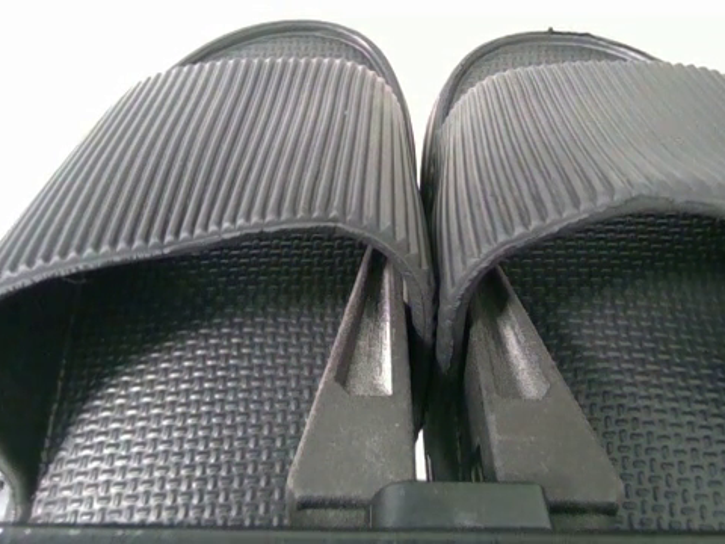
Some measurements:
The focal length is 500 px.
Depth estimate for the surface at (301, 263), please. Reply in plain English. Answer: Somewhere near 12.2 centimetres.
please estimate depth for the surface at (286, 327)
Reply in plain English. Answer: Estimated at 11.1 centimetres.
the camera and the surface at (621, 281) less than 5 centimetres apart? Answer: No
